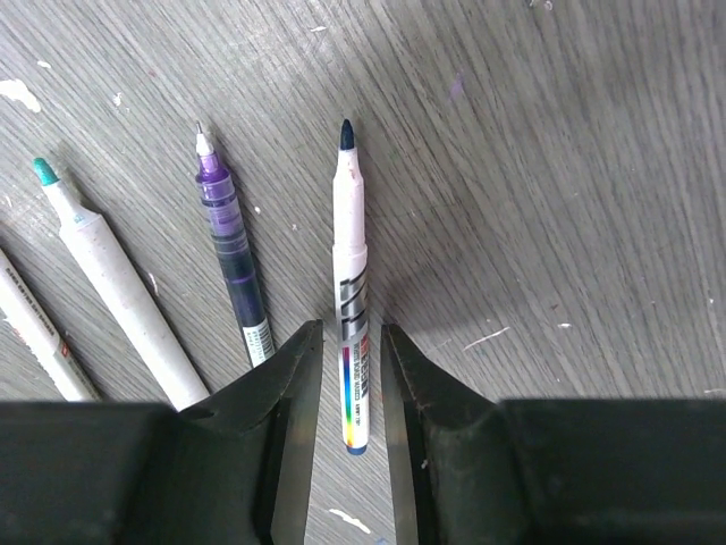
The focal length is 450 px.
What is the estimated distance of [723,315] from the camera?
0.135 metres

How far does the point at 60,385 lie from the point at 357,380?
4.71 inches

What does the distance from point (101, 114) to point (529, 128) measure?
0.110 m

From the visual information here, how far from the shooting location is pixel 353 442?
17.7 cm

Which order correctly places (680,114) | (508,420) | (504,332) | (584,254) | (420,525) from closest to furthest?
(508,420) < (420,525) < (680,114) < (584,254) < (504,332)

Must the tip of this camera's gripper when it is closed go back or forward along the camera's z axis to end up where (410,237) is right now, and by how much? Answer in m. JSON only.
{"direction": "back", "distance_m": 0.019}

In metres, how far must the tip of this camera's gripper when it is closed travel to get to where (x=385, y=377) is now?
0.023

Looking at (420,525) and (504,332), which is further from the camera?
(504,332)

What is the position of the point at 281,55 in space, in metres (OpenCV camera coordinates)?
(-0.018, -0.052, 0.104)

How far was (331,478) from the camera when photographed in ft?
0.708

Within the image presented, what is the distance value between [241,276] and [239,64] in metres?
0.059

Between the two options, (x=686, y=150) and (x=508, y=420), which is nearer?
(x=508, y=420)

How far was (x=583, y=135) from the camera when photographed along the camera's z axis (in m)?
0.108

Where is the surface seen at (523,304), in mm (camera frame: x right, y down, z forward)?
(53, 9, 140)

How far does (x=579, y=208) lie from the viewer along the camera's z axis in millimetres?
119

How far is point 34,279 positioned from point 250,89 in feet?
0.360

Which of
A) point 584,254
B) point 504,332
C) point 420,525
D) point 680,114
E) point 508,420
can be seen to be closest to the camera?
point 508,420

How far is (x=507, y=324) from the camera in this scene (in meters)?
0.146

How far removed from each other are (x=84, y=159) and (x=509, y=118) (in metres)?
0.116

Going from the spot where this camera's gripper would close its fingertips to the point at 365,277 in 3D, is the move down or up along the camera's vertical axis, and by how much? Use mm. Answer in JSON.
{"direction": "up", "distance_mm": 18}

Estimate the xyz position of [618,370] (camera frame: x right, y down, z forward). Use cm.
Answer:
(9.1, 3.2, 15.3)

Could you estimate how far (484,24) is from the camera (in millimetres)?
96

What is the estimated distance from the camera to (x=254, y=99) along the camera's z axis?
4.35 inches

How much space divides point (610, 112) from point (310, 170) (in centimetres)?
7.5

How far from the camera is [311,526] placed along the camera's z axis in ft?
0.821

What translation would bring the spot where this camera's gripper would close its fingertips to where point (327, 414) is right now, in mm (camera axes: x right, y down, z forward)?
(-10, 39, 36)

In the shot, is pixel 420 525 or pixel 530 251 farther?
pixel 530 251
